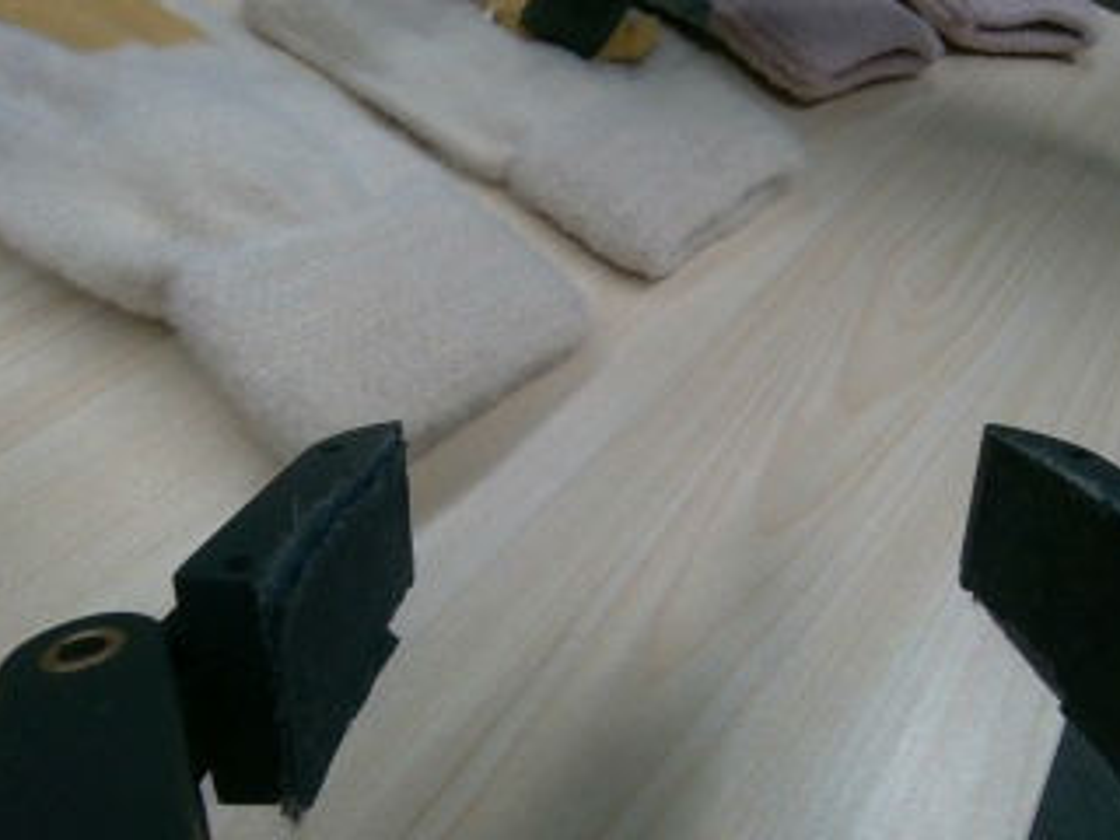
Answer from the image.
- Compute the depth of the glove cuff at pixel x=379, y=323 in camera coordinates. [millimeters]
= 160
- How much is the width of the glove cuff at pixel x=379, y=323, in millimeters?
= 77
